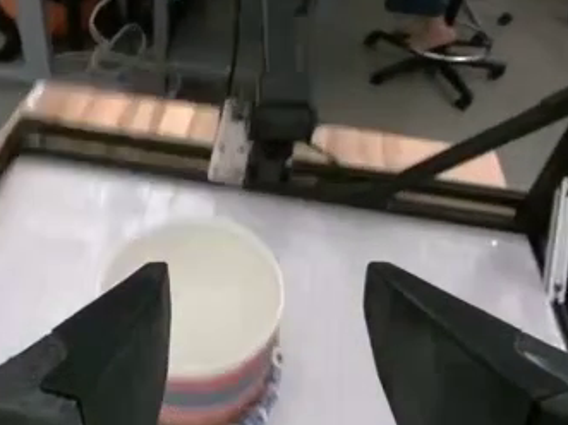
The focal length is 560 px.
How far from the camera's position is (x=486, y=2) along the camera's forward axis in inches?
145.60

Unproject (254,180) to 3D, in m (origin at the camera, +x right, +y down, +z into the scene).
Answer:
(-0.044, -0.045, 0.789)

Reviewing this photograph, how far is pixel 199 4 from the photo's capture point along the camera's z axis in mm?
2730

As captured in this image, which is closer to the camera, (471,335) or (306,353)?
(471,335)

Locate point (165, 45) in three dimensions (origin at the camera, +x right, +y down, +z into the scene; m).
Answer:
(-0.509, -0.716, 2.310)

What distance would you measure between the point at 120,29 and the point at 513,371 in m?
2.554

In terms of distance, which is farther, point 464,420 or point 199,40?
point 199,40

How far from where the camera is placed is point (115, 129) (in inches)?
32.32

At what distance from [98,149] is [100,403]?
0.784 metres

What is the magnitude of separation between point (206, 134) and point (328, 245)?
27.0cm

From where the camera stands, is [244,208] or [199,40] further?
[199,40]

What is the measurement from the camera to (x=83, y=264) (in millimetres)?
648

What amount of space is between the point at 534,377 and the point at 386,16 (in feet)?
11.614

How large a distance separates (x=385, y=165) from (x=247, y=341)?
528 millimetres

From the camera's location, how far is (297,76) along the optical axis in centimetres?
65.9

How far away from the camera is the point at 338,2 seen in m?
3.414

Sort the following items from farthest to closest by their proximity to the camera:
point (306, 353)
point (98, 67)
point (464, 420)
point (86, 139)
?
point (98, 67) > point (86, 139) > point (306, 353) > point (464, 420)

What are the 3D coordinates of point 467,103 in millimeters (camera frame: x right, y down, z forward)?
(837, -507, 2671)

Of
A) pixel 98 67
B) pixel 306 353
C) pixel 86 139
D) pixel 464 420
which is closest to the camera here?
pixel 464 420

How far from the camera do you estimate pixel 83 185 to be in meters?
0.749

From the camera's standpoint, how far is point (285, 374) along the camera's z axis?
1.944ft

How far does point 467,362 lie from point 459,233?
759mm

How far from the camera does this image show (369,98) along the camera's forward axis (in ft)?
8.581
